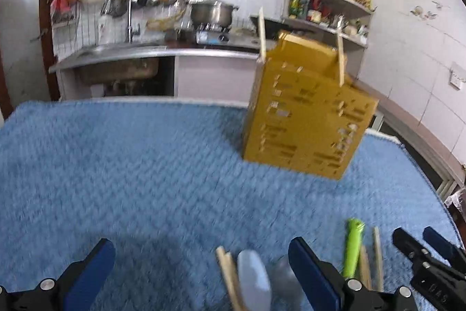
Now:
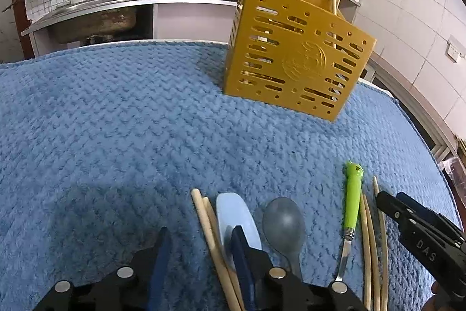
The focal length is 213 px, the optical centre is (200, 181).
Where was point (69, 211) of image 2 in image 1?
hidden
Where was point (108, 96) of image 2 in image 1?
[140, 157]
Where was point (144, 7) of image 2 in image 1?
[166, 57]
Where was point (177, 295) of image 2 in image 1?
out of view
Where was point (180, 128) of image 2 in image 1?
[205, 193]
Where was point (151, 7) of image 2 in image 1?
[173, 58]
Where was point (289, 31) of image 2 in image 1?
[300, 102]
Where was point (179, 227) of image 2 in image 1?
[204, 277]
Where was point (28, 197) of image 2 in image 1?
[69, 241]
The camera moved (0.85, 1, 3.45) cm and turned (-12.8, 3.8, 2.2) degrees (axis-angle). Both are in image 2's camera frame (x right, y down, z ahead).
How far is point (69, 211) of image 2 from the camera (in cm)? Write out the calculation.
Same point in image 1: hidden, so can't triangulate
Depth by eye: about 13.0 cm
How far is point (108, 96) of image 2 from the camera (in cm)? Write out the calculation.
Same point in image 1: (140, 157)
Lens distortion: too large to triangulate
Depth by eye: about 20.4 cm
